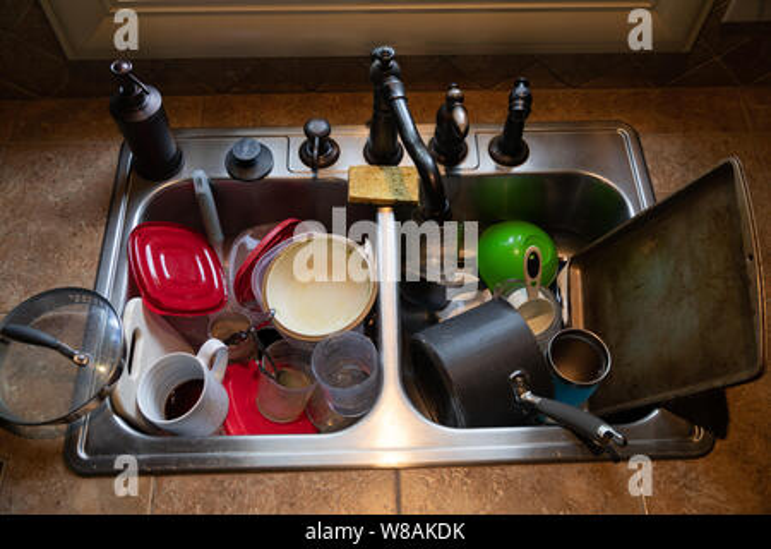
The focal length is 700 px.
> How far apart are the baking tray located at (x=675, y=295) and the saucepan located at (x=494, y=374) in real space, point to point? Use centimetres. Return JSON.
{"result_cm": 24.1}
> Depth reading at the saucepan? Use centimetres. Return JSON.
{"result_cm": 86.7}
> In three-dimensional space, how far apart are the surface at (x=269, y=205) and the surface at (x=187, y=72)? Use centimetres. Return JSON.
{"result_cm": 24.2}
> Distance of the baking tray from camera < 60 cm? Return JSON.
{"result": false}
> I need the actual distance from the surface at (x=466, y=38) to the surface at (x=21, y=26), not the on-screen one. Use centimetres. Return JSON.
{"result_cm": 64.3}
> In this picture, how far from the camera is the surface at (x=466, y=38)? Use centimetres. Return JSON.
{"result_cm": 105.7}
